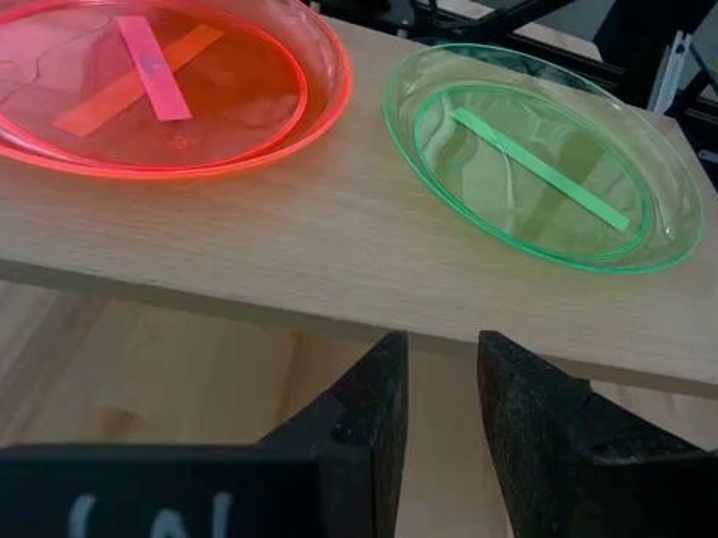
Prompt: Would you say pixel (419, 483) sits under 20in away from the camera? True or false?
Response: True

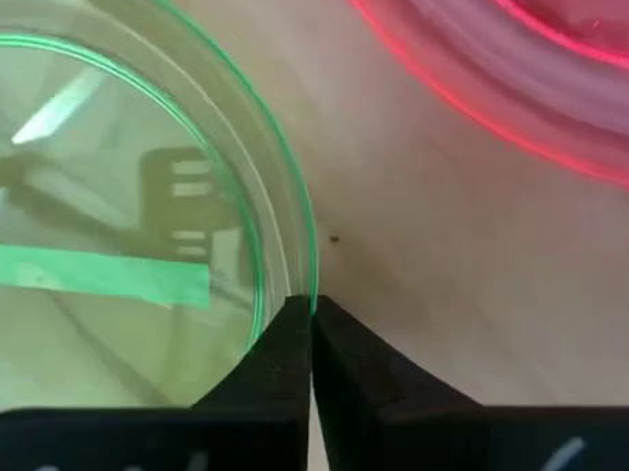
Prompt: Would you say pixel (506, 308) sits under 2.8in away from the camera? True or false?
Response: False

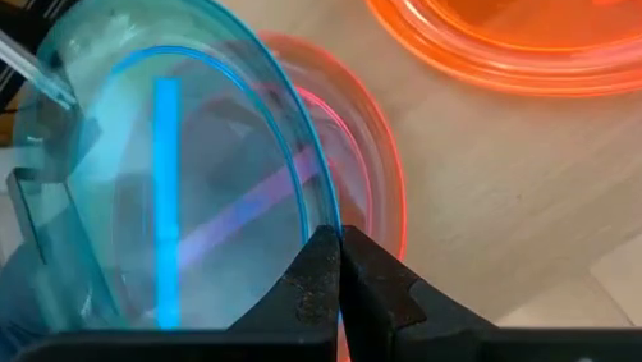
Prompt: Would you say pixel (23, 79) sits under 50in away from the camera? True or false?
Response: True

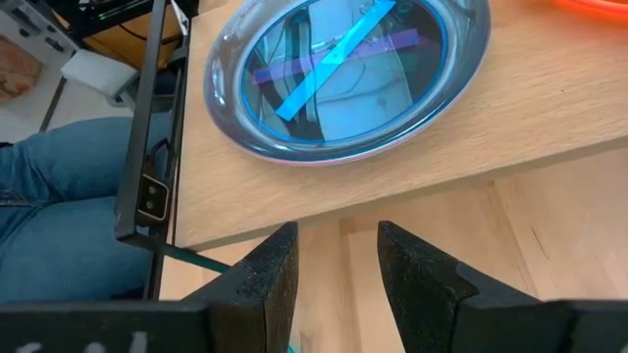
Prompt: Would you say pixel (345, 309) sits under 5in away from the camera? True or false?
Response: False

